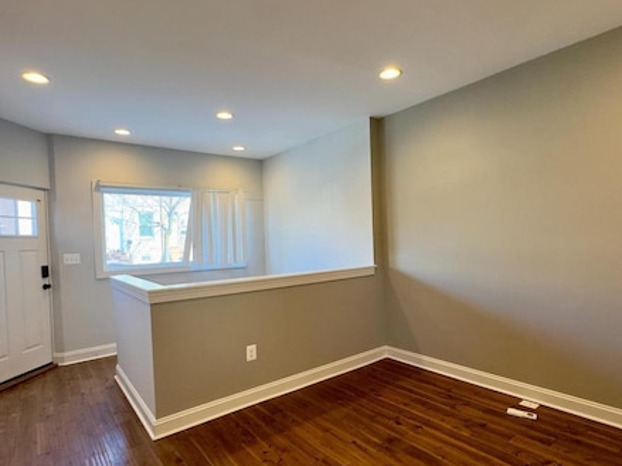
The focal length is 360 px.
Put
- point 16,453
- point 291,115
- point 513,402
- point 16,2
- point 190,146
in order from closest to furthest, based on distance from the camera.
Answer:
point 16,2
point 16,453
point 513,402
point 291,115
point 190,146

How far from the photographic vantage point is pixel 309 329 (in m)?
3.24

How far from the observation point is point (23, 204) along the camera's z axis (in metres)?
3.80

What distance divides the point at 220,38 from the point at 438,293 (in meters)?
2.70

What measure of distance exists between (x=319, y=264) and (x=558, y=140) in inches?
107

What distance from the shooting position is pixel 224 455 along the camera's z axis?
2.18 m

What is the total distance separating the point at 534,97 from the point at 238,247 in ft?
12.9

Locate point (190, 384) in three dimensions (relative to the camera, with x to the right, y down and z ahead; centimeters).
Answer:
(-87, 110, 257)

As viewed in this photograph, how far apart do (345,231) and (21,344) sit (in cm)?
350

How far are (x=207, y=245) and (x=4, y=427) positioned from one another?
111 inches

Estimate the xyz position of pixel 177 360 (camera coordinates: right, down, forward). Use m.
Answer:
(-0.94, 0.91, 2.52)

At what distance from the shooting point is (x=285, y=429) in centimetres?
244

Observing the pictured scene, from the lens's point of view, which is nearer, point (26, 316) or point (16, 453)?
point (16, 453)

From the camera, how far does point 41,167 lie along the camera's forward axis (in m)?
3.94

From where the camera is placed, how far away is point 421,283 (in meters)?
3.47

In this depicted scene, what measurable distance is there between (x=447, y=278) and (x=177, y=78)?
279 centimetres

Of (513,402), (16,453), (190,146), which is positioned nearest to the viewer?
(16,453)

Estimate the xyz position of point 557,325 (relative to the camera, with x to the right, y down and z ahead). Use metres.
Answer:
(1.81, 0.68, 2.57)

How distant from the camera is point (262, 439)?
2330mm

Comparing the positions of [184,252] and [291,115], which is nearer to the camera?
[291,115]

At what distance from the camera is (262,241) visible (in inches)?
217

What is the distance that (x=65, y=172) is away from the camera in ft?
13.4

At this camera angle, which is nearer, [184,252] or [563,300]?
[563,300]
